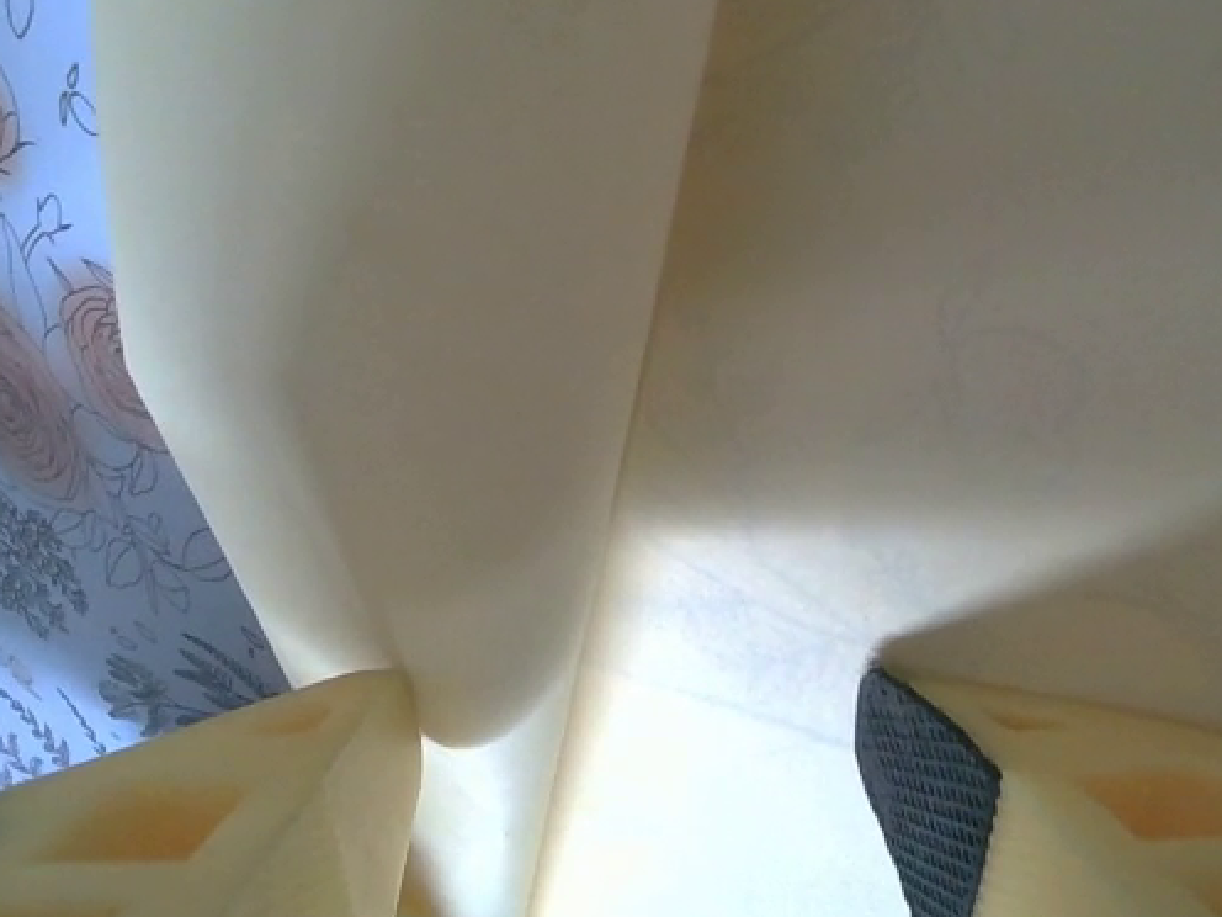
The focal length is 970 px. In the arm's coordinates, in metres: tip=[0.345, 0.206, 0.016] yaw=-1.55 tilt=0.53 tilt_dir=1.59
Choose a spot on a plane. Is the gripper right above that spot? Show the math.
Plane: pixel (429, 245)
Where the gripper would land: (707, 654)
Gap right in the image ≈ -0.023 m
Gap up in the image ≈ 0.044 m
Image right, in the arm's axes = (cos(yaw), sin(yaw)) = (cos(-1.55), sin(-1.55)) = (0.021, -1.000)
Image up, in the arm's axes = (-sin(yaw), cos(yaw)) = (1.000, 0.021)
Move = gap right × image right + gap up × image up = -0.023 × (0.021, -1.000) + 0.044 × (1.000, 0.021) = (0.044, 0.024) m
Target = tip + move = (0.345, 0.206) + (0.044, 0.024) = (0.389, 0.230) m
Distance to move = √(0.044² + 0.024²) = 0.050 m
Lined up (within 0.02 m)? 0.050 ≥ 0.02, so no
